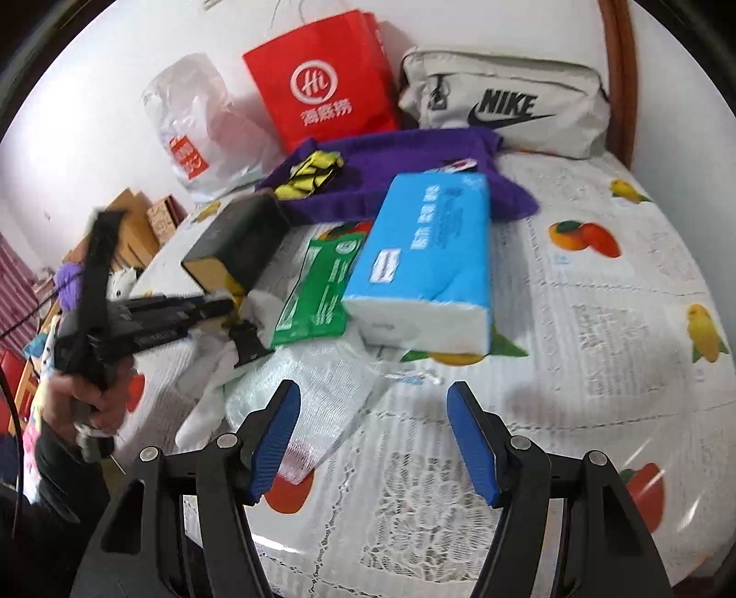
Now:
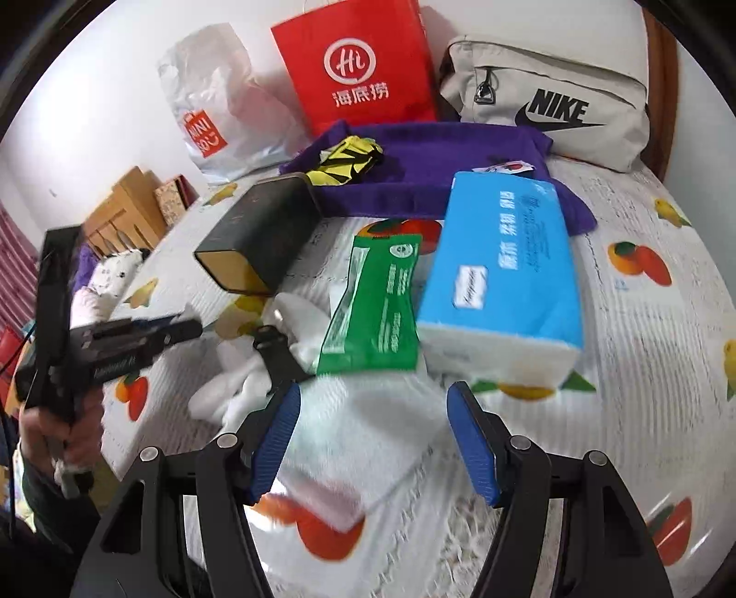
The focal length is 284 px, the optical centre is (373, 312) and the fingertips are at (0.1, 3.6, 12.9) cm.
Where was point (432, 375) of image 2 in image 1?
[369, 347]
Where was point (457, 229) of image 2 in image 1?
[384, 222]
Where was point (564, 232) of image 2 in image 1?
[483, 215]
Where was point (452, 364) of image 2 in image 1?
[384, 334]
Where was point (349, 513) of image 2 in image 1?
[299, 466]
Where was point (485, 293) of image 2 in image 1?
[395, 270]
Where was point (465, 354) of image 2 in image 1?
[390, 324]
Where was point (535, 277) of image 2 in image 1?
[442, 253]
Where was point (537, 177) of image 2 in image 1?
[480, 171]
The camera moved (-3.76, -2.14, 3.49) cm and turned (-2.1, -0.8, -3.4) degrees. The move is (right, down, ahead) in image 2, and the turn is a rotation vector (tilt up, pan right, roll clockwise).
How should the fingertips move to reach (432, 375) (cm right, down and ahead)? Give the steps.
In image 1: (369, 347)
Lens distortion: small
Corrected for the turn = (369, 347) rotated by (2.1, 0.8, 3.4) degrees = (371, 336)
Parallax in x = 371 − 432 = -61 px
Pixels from centre = 371 − 373 = -2 px
Depth = (focal length × move right − pixels from centre × move ahead) / parallax = (284 × (-3.76) − (-2) × 3.49) / (-61) = (-1067.84 − (-6.98)) / (-61) = -1060.86 / (-61) = 17.4 cm
Right of the camera ≈ 3.7 cm
Down from the camera ≈ 4.0 cm
Offset = (right, down, depth) − fingertips = (3.7, 4.0, 17.4) − (0.1, 3.6, 12.9) = (3.6, 0.4, 4.5) cm
If I closed now, would that point be between the fingertips? no
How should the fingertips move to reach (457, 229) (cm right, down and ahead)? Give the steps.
In image 1: (384, 222)
Lens distortion: too large to triangulate
Depth by eye ≈ 16.7 cm
Right of the camera ≈ 5.2 cm
Down from the camera ≈ -5.2 cm
Offset = (right, down, depth) − fingertips = (5.2, -5.2, 16.7) − (0.1, 3.6, 12.9) = (5.1, -8.8, 3.8) cm
If I closed now, would that point be between the fingertips? no
